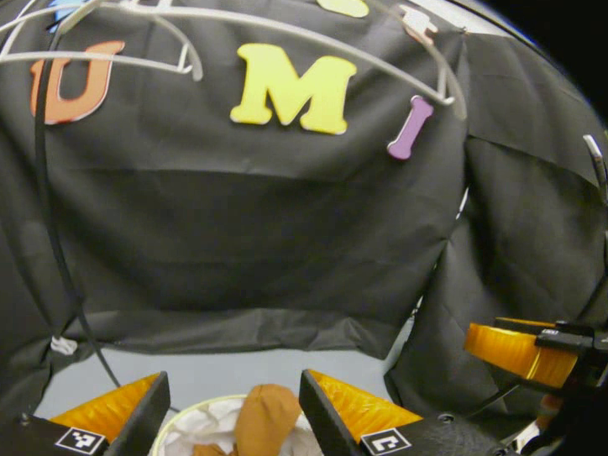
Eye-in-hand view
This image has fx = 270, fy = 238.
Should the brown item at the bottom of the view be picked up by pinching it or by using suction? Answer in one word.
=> Pinching
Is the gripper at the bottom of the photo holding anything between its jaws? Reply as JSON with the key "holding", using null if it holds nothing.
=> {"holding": null}
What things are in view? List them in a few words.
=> Colourful letters, black fabric, lined round basket, brown item, orange-and-black grippers, white wire frame
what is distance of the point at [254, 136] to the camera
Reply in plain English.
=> From where the picture was taken, the point at [254, 136] is about 24.5 inches away.
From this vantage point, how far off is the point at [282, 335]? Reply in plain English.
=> The scene depth at the point at [282, 335] is 39.1 inches.
